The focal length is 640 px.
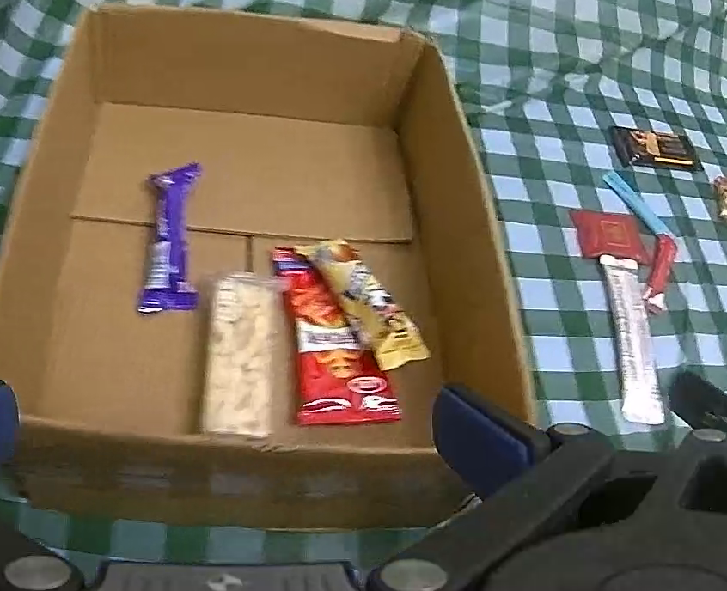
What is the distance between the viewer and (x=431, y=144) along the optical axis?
0.485m

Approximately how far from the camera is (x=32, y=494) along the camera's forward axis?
1.060 feet

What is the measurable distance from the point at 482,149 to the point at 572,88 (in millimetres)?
178

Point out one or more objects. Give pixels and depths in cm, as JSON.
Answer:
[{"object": "purple bar", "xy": [168, 239], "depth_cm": 41.9}, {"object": "red square packet", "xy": [611, 232], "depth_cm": 58.6}, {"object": "red sachet", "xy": [661, 269], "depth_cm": 57.3}, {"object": "silver stick", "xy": [635, 338], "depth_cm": 51.6}, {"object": "yellow packet", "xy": [369, 303], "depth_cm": 41.5}, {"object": "open cardboard box", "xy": [472, 209], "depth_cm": 41.5}]

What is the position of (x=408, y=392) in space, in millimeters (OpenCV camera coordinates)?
(31, 65, 423)

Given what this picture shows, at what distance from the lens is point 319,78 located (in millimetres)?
510

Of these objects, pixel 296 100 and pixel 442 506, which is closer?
pixel 442 506

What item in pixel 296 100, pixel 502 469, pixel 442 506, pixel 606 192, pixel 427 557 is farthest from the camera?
pixel 606 192

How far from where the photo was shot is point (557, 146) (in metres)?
0.643

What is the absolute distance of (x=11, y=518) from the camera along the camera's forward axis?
34.1 cm

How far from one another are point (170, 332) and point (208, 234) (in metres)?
0.087

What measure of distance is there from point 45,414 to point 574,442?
339 millimetres

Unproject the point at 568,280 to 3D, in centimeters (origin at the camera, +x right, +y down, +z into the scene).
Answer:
(18.3, -1.0, 54.8)

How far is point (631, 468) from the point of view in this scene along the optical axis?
0.093 meters

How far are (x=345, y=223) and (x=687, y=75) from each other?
0.596m

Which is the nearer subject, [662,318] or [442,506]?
[442,506]

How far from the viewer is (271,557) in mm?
376

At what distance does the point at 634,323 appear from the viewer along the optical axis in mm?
523
